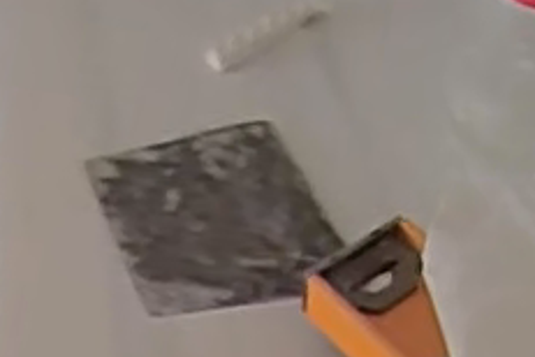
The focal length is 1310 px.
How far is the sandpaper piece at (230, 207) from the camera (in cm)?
62.5
